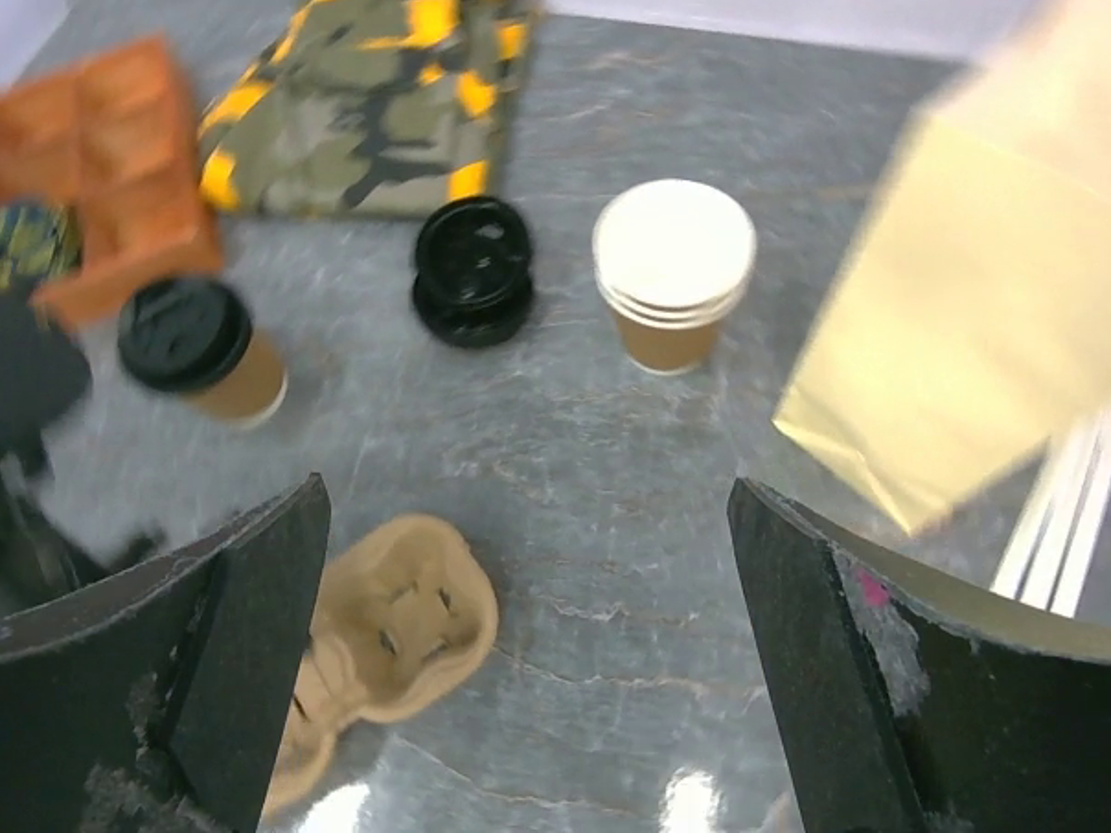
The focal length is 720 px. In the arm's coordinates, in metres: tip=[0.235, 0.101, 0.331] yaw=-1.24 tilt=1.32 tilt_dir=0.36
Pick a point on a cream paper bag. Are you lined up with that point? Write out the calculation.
Cream paper bag: pixel (972, 328)
Where the gripper would land if it went straight down: (597, 658)
Error right in the image ≈ 0.164 m
Error up in the image ≈ 0.101 m
Image right, in the arm's axes = (cos(yaw), sin(yaw)) = (cos(-1.24), sin(-1.24)) = (0.325, -0.946)
Image up, in the arm's axes = (-sin(yaw), cos(yaw)) = (0.946, 0.325)
Move = error right × image right + error up × image up = 0.164 × (0.325, -0.946) + 0.101 × (0.946, 0.325) = (0.149, -0.122) m
Target = tip + move = (0.235, 0.101) + (0.149, -0.122) = (0.384, -0.021) m
Distance to move = √(0.149² + (-0.122)²) = 0.193 m
Lined up (within 0.02 m)? 0.193 ≥ 0.02, so no
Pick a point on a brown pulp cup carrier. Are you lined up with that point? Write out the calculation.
Brown pulp cup carrier: pixel (407, 613)
Where the gripper would land if it went straight down: (597, 658)
Error right in the image ≈ -0.120 m
Error up in the image ≈ 0.029 m
Image right, in the arm's axes = (cos(yaw), sin(yaw)) = (cos(-1.24), sin(-1.24)) = (0.325, -0.946)
Image up, in the arm's axes = (-sin(yaw), cos(yaw)) = (0.946, 0.325)
Move = error right × image right + error up × image up = -0.120 × (0.325, -0.946) + 0.029 × (0.946, 0.325) = (-0.012, 0.123) m
Target = tip + move = (0.235, 0.101) + (-0.012, 0.123) = (0.223, 0.224) m
Distance to move = √((-0.012)² + 0.123²) = 0.124 m
Lined up (within 0.02 m)? 0.124 ≥ 0.02, so no
